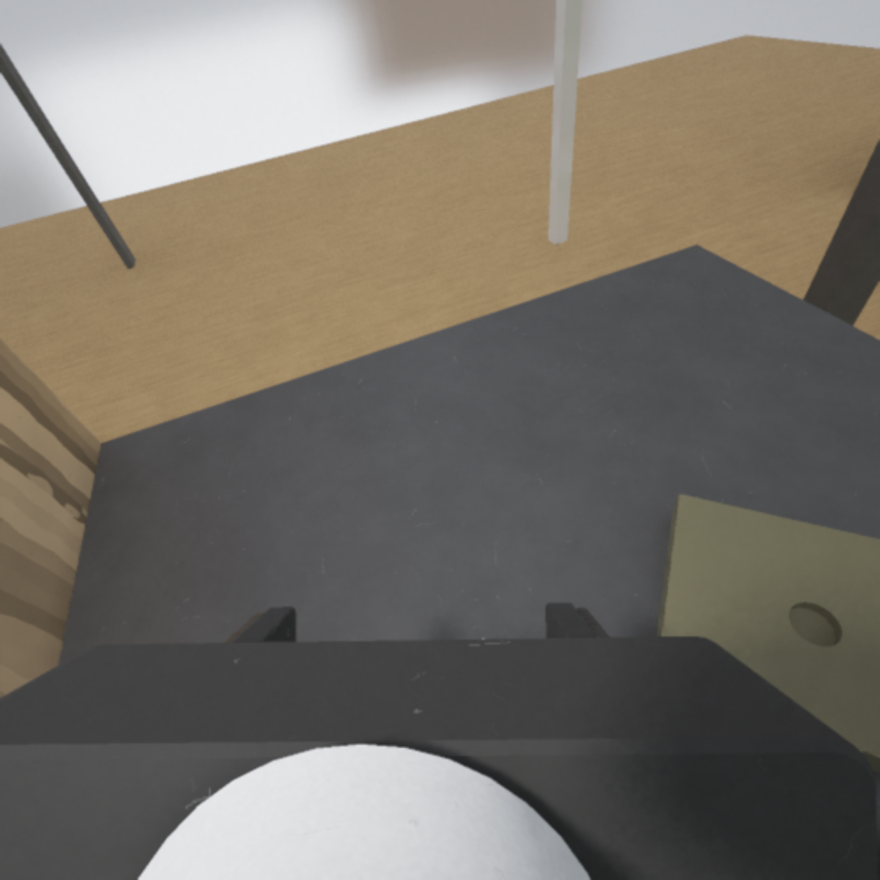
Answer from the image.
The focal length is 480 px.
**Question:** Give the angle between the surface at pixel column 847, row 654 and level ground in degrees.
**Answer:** 0

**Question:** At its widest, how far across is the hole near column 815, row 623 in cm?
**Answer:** 2.7

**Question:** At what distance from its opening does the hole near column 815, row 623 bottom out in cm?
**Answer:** 0.8

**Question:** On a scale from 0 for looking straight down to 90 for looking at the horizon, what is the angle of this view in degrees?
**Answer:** 44

